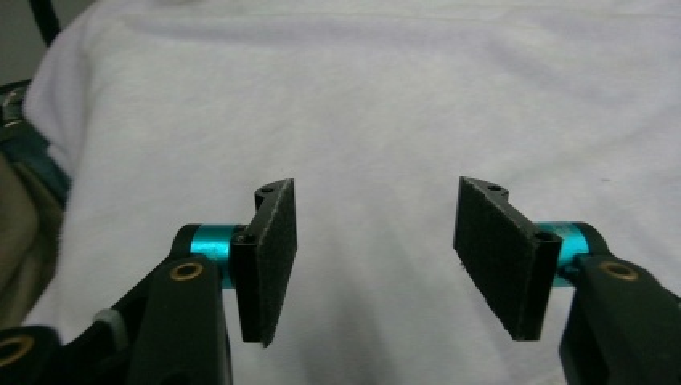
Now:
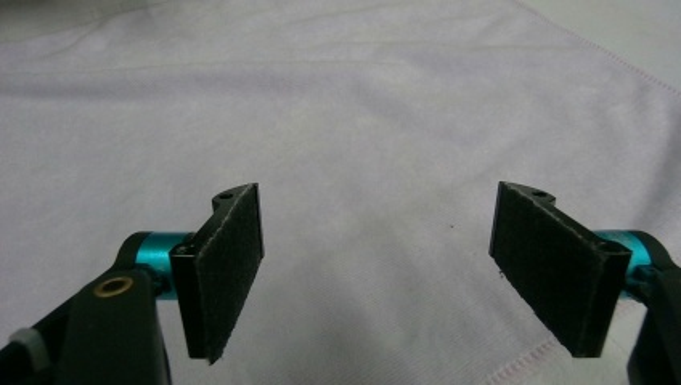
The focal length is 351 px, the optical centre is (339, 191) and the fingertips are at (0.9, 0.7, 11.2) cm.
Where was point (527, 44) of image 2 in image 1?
[670, 14]
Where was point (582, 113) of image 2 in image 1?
out of view
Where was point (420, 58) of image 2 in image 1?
[552, 23]
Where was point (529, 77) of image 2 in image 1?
[675, 47]
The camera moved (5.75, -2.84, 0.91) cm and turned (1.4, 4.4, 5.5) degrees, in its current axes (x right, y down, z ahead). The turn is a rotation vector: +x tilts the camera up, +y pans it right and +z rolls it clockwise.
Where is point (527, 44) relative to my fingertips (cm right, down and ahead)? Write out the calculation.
In image 1: (670, 14)
Lens distortion: small
Without the rotation = (670, 14) rotated by (-1.4, -4.4, -5.5) degrees = (603, 8)
Parallax in x = 603 - 527 = 76 px
Pixels from centre = 603 - 339 = 264 px
Depth = (focal length · move right - pixels from centre · move ahead) / parallax = (351 · 5.75 - 264 · 0.91) / 76 = (2018.25 - 240.24) / 76 = 1778.01 / 76 = 23.4 cm
Right of the camera ≈ 12.7 cm
Down from the camera ≈ -10.0 cm
From the fingertips = (right, down, depth) - fingertips = (12.7, -10.0, 23.4) - (0.9, 0.7, 11.2) = (11.8, -10.7, 12.2) cm
Between the fingers? no
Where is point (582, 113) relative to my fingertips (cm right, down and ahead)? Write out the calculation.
In image 1: out of view, so can't triangulate
Estimated depth ≈ 19.7 cm
Right of the camera ≈ 13.8 cm
Down from the camera ≈ -4.5 cm
From the fingertips = (right, down, depth) - fingertips = (13.8, -4.5, 19.7) - (0.9, 0.7, 11.2) = (12.9, -5.2, 8.5) cm
Between the fingers? no
